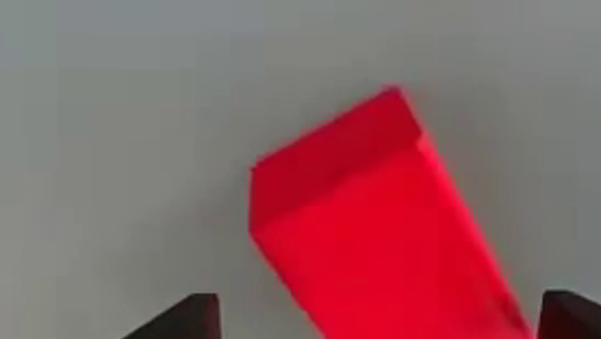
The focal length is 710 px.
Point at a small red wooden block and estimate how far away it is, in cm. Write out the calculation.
Pixel: (398, 285)
Edges: (324, 336), (488, 246)
Span in pixels = sqrt((488 - 324)^2 + (336 - 246)^2) = 187 px
True span ≈ 2.9 cm
Distance from the camera = focal length * true span / span in pixels = 710 * 2.9 / 187 = 11.0 cm
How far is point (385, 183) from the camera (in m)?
0.10
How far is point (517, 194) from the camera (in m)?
0.12
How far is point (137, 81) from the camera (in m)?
0.13
